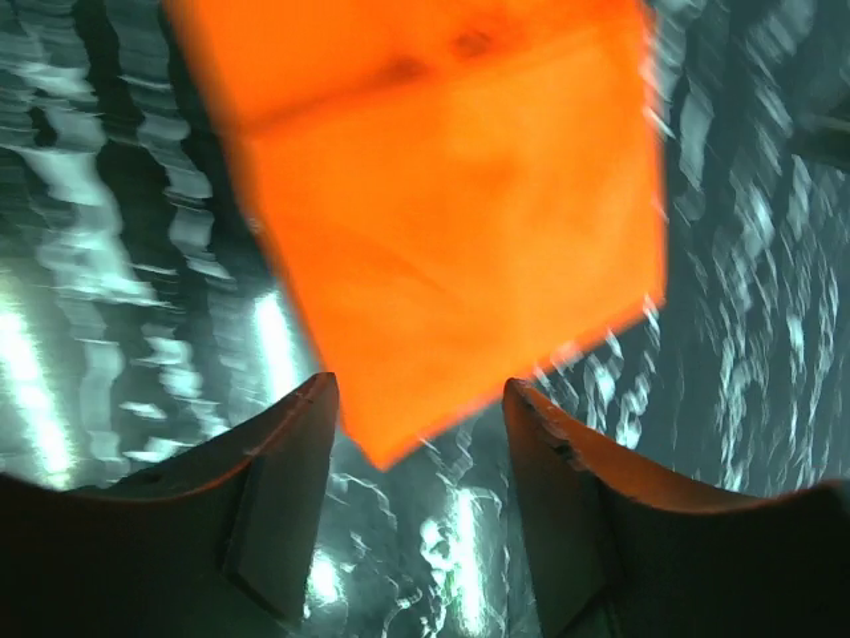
how far forward must the claw go to be level with the orange cloth near (444, 160)
Answer in cm. Digits only. Answer: 13.0
Tell me the sideways offset of the orange cloth near (444, 160) relative to the end effector. Answer in cm. Answer: 0.9 right
